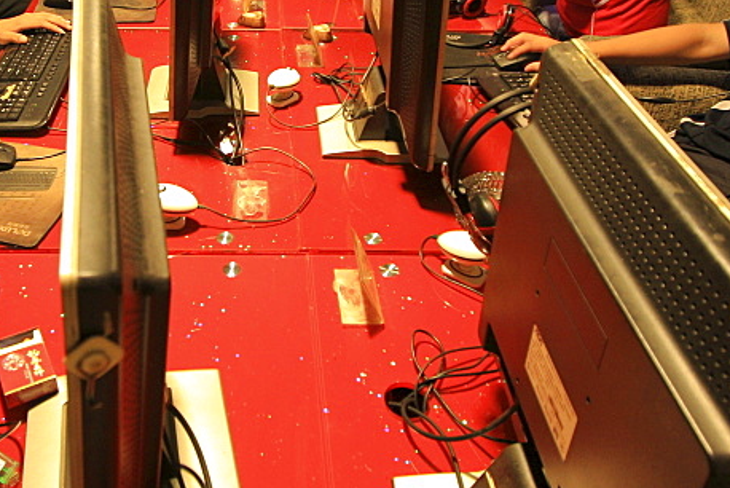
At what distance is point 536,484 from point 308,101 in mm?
1009

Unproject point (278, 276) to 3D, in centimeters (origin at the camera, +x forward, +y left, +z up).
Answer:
(115, 14, -5)

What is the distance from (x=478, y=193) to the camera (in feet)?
3.68

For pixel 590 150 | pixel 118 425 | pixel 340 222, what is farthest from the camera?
pixel 340 222

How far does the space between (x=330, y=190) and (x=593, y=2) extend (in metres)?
1.15

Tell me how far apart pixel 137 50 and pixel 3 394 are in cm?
104

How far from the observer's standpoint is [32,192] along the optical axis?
48.5 inches

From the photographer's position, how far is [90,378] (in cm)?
47

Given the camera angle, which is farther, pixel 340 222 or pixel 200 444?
pixel 340 222

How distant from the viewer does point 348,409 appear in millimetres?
973

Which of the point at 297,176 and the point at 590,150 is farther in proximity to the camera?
the point at 297,176

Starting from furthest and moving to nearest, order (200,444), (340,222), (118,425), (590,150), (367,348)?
(340,222) → (367,348) → (200,444) → (590,150) → (118,425)

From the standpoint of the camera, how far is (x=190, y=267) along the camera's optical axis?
3.77 ft

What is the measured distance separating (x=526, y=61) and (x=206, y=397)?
46.1 inches

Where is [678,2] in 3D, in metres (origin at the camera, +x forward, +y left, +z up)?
(2.39, -0.98, 0.77)

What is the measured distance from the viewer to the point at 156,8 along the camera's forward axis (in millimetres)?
1872

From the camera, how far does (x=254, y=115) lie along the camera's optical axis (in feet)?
4.99

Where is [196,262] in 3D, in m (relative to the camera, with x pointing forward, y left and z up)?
(1.16, 0.27, -0.03)

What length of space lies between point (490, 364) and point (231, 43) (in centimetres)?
108

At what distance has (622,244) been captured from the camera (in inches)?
23.3

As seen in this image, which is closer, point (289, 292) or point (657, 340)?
point (657, 340)

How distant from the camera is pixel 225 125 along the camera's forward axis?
1.47m

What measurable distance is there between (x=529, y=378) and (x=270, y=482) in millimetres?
323
